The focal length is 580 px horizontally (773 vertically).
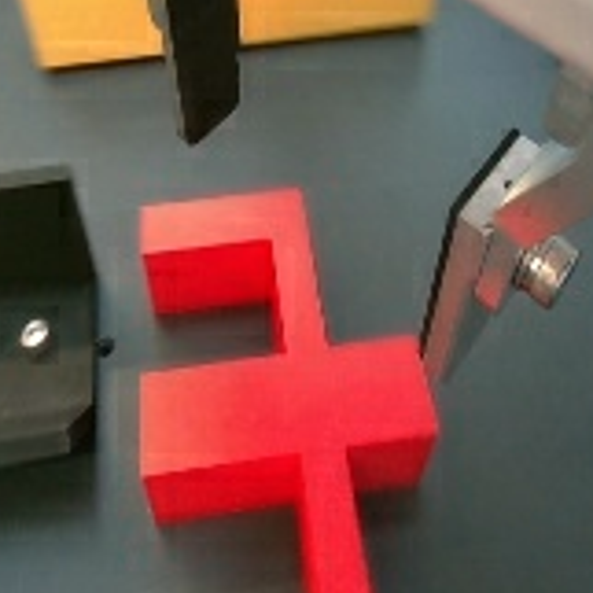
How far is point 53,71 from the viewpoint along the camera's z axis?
0.328m

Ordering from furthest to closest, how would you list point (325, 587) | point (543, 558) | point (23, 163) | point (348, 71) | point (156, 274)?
point (348, 71)
point (23, 163)
point (156, 274)
point (543, 558)
point (325, 587)

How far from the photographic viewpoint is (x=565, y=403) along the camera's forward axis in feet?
0.776

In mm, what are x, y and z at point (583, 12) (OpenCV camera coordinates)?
(31, -23, 63)

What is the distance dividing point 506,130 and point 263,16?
0.144 metres

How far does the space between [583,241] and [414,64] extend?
125 mm

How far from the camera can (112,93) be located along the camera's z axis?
12.63 inches

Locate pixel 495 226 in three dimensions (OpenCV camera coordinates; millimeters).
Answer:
(38, -10, 112)

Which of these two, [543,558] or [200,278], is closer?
[543,558]

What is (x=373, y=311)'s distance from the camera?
0.255 m

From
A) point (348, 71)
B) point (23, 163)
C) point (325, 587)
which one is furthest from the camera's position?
point (348, 71)

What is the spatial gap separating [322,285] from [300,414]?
75mm

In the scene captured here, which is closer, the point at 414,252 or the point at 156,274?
the point at 156,274

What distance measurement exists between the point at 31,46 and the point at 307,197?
0.185 m

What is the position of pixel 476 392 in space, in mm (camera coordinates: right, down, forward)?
(74, 30, 237)

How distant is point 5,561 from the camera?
0.195 metres

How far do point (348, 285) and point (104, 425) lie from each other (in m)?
0.114

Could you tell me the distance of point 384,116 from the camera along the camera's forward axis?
0.320m

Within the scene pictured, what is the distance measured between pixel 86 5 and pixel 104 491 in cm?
20.1

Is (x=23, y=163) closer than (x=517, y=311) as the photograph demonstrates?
No

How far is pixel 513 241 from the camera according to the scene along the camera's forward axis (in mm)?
111

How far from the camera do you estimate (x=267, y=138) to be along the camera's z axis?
30.8cm

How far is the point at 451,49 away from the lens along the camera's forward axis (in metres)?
0.352
